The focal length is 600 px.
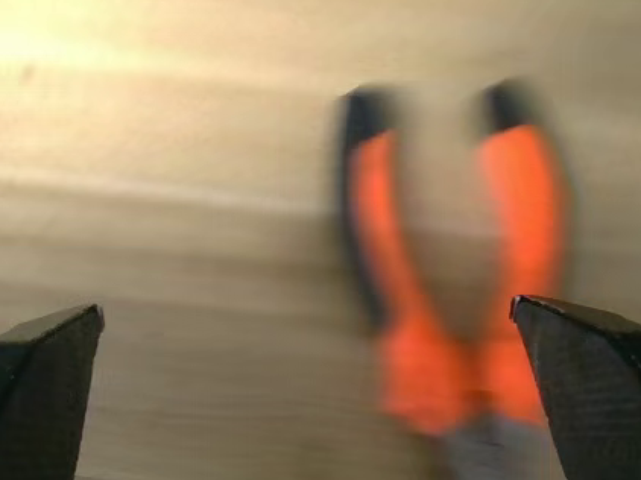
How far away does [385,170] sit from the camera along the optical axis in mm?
181

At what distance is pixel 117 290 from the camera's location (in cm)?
17.1

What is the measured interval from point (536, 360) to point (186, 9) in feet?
0.515

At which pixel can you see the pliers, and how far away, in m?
[426,369], 0.160 m

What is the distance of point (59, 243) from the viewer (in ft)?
0.568

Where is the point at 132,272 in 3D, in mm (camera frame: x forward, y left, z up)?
(173, 56, -10)

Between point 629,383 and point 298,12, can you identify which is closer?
point 629,383

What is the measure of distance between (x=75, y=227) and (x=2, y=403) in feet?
0.392

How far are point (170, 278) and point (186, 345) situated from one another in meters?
0.021

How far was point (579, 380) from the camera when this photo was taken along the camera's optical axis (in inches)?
3.47

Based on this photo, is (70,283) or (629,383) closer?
(629,383)

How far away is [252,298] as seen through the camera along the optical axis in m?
0.173

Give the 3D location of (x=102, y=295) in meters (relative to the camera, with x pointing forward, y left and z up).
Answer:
(0.170, 0.064, -0.016)

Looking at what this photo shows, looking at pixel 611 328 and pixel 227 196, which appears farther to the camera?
pixel 227 196

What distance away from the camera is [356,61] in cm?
19.7

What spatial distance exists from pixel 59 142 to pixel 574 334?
156mm

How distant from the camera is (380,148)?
18.2 centimetres

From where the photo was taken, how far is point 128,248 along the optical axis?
175mm
